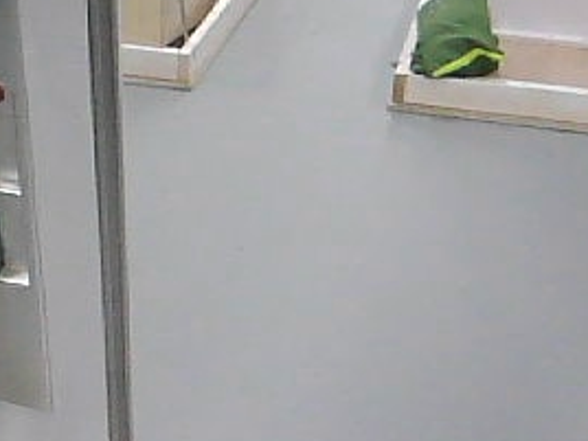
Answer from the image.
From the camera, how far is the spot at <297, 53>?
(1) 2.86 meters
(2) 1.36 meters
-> 1
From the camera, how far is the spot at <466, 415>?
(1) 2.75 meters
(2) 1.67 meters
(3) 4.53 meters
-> 2
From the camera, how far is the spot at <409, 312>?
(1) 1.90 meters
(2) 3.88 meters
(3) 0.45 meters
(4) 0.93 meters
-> 1
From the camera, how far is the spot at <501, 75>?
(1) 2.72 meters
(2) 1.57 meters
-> 1
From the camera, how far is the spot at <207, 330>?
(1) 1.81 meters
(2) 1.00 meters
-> 1
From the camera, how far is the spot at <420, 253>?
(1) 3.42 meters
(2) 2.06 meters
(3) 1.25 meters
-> 2
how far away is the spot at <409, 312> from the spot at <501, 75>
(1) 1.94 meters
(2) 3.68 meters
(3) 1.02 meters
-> 3
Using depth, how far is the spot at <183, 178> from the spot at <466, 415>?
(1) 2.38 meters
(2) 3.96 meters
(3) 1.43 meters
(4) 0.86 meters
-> 4
